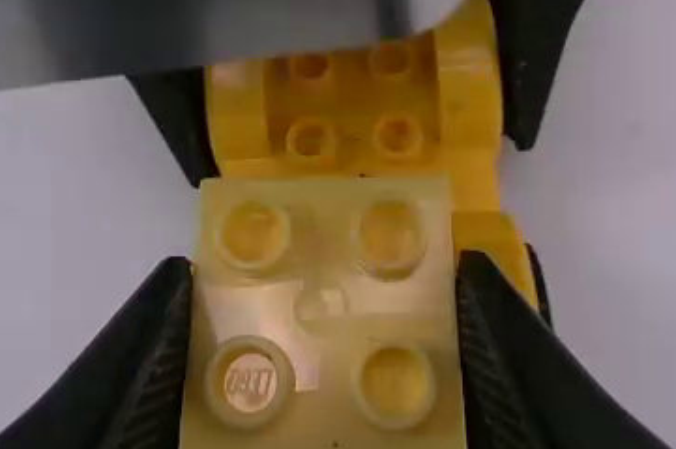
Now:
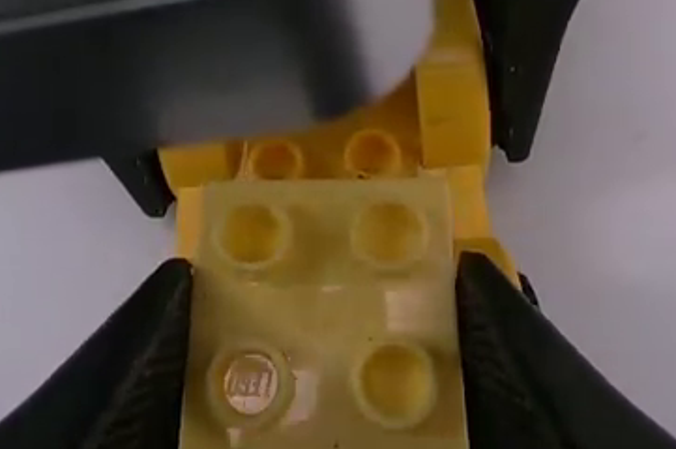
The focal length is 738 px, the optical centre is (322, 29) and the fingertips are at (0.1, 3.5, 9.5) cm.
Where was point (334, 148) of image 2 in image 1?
[364, 130]
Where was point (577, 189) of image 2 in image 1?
[578, 176]
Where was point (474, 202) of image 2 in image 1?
[487, 187]
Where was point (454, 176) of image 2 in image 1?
[459, 171]
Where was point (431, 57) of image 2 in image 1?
[453, 48]
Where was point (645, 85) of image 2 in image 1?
[636, 85]
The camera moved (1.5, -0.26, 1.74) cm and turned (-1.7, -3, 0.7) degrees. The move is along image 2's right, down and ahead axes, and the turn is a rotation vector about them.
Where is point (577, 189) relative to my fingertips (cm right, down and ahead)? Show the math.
In image 1: (578, 176)
Lens distortion: small
With the camera's turn undone = (578, 176) rotated by (1.7, 3, -0.7) degrees = (622, 153)
Parallax in x = 622 - 577 = 45 px
Pixels from centre = 622 - 322 = 300 px
Depth = (focal length * move right - pixels from centre * move ahead) / parallax = (738 * 1.5 - 300 * 1.74) / 45 = (1107 - 522) / 45 = 585 / 45 = 13.0 cm
Right of the camera = (x - centre x) * depth / focal length = (577 - 322) * 13.0 / 738 = 4.5 cm
Down from the camera = (y - centre y) * depth / focal length = (189 - 29) * 13.0 / 738 = 2.8 cm
From the fingertips = (right, down, depth) - fingertips = (4.5, 2.8, 13.0) - (0.1, 3.5, 9.5) = (4.4, -0.7, 3.5) cm
Between the fingers? no
